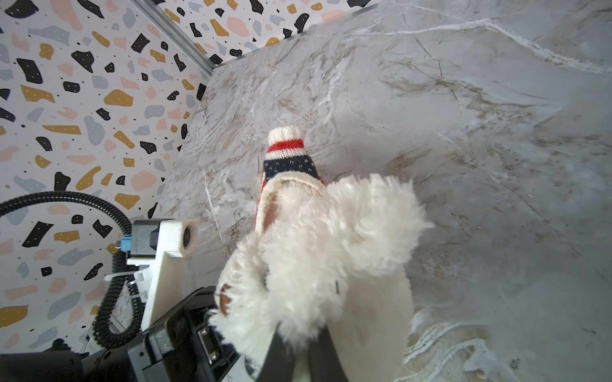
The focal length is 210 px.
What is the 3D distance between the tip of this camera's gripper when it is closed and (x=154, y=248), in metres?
0.16

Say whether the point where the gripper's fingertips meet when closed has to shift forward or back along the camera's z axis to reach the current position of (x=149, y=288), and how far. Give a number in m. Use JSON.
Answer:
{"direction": "forward", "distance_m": 0.093}

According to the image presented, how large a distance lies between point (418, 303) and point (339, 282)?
0.685ft

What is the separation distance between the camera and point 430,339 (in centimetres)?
21.6

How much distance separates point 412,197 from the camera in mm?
93

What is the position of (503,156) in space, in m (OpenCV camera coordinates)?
(0.224, -0.033, 0.238)

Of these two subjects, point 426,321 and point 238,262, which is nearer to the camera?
point 238,262

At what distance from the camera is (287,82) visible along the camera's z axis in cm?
48.7

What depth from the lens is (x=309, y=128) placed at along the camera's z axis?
0.40 metres

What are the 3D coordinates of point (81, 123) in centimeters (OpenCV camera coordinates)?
(-52.6, -14.5, 51.6)

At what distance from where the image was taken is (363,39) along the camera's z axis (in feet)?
1.35

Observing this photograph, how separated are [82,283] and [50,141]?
32.1cm

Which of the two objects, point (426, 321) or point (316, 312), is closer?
point (316, 312)

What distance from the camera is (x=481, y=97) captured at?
271 millimetres

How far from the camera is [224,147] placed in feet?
1.71

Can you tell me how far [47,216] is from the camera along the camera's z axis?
18.84 inches

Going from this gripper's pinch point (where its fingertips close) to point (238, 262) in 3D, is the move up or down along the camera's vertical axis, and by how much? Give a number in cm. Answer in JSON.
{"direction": "up", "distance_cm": 1.9}

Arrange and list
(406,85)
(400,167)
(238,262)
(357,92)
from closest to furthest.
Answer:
(238,262), (400,167), (406,85), (357,92)

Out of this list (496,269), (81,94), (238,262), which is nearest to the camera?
(238,262)

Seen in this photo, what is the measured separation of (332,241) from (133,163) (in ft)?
2.33

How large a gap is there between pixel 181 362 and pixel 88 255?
57.2 cm

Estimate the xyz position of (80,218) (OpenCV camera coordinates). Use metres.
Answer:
(-0.533, 0.069, 0.522)

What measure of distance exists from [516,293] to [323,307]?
236mm

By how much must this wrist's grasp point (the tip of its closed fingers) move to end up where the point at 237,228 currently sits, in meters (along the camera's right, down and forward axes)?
(-0.118, 0.020, 0.311)

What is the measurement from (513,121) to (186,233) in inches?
14.53

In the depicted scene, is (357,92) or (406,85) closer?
(406,85)

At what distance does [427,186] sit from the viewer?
266mm
